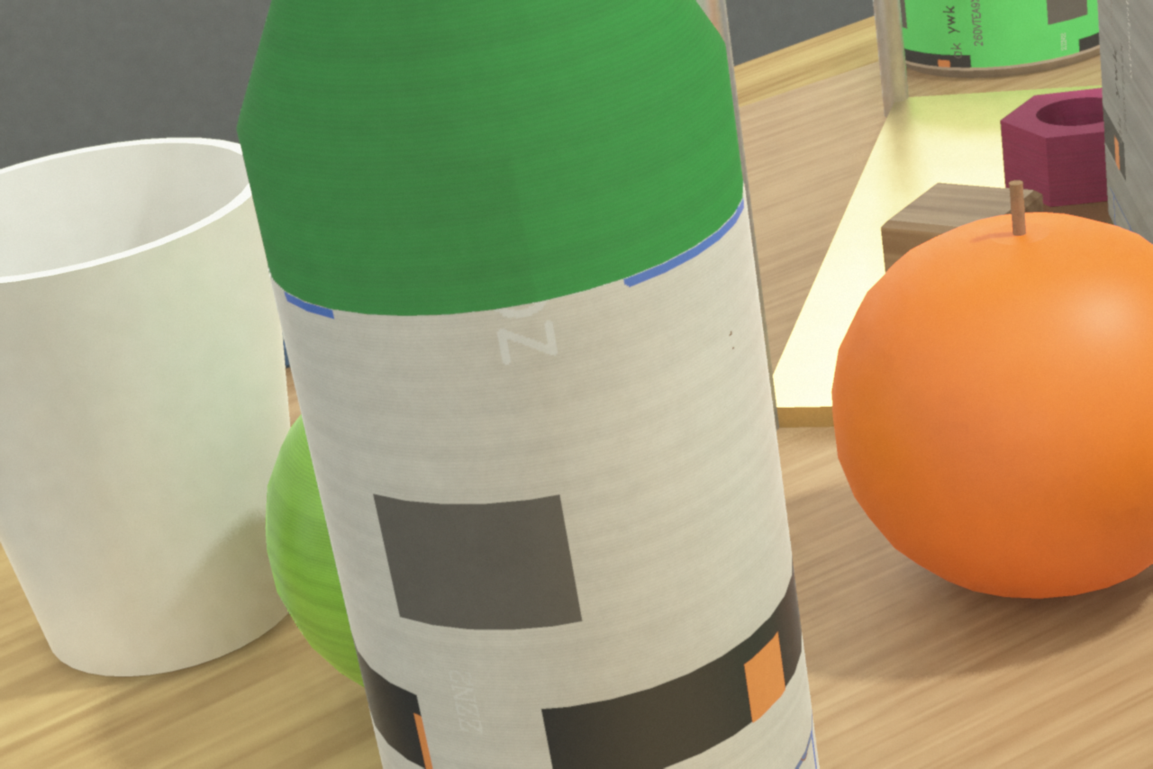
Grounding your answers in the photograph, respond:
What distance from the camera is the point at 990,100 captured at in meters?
0.680

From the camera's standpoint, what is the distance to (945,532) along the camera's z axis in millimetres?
391

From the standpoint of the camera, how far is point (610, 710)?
0.295m

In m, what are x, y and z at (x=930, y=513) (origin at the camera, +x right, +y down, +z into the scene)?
(0.065, 0.024, 0.390)

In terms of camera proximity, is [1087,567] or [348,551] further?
[1087,567]

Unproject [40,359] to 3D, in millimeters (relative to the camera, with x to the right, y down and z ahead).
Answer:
(-101, -5, 402)

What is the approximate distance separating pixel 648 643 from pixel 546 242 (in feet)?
0.200

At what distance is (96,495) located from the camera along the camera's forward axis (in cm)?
41.8

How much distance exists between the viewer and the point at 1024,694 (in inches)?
15.25

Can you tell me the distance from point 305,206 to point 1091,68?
0.491 meters

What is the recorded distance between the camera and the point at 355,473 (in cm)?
29.0

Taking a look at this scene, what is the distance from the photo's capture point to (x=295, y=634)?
45.1cm

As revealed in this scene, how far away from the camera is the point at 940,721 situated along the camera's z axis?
38.4 centimetres

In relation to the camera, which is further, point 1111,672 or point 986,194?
point 986,194

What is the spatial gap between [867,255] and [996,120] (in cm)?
11.0

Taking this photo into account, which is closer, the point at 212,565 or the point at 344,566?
the point at 344,566

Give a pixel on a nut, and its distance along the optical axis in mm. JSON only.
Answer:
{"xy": [1057, 147], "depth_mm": 580}

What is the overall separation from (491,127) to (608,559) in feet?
0.204
